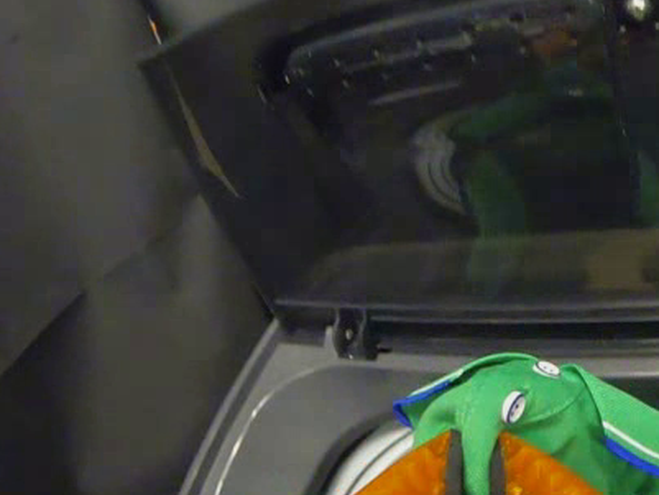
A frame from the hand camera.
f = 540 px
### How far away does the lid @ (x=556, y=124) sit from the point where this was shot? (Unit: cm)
20 centimeters

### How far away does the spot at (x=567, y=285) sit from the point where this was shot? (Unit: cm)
25 centimeters

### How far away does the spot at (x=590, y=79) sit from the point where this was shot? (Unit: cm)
18 centimeters

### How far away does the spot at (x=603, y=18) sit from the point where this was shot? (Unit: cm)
16 centimeters

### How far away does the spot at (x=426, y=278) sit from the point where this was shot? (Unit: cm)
29 centimeters

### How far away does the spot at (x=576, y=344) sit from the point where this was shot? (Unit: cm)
26 centimeters

